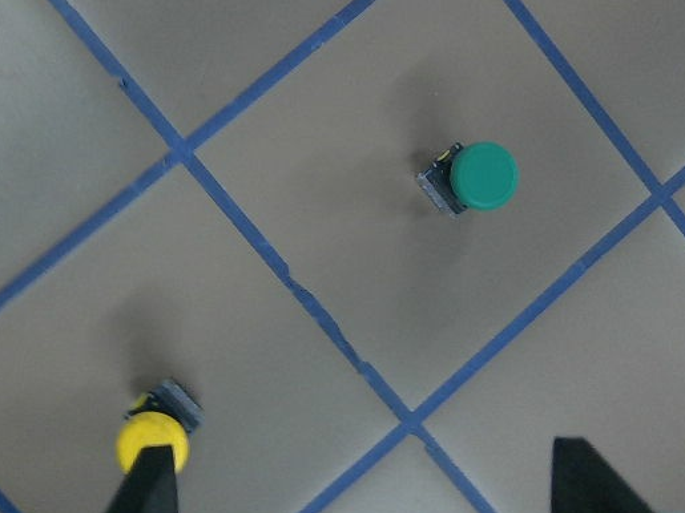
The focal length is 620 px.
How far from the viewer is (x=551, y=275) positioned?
43.6 centimetres

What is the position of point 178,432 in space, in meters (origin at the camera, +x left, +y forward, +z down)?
(0.090, 0.339, 0.097)

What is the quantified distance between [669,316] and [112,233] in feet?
1.274

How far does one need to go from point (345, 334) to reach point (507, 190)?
0.146 m

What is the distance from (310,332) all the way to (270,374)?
3.8cm

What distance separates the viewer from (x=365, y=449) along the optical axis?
1.402ft

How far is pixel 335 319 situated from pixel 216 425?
0.350ft

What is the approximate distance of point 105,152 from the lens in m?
0.395

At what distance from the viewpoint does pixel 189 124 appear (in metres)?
0.400

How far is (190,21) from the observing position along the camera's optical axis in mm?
396

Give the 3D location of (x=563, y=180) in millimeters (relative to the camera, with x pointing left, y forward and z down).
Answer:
(-152, 433, -53)

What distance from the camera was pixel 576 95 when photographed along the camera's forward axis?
16.99 inches

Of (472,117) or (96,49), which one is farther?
(472,117)

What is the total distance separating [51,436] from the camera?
0.401 meters

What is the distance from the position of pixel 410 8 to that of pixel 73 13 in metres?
0.221

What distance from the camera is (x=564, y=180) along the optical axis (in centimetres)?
43.4

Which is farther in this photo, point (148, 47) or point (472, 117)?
point (472, 117)

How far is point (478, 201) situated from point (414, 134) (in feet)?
0.300

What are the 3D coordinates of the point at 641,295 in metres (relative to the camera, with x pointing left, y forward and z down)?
(-0.209, 0.445, 0.027)

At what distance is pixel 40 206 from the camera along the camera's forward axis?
391 mm
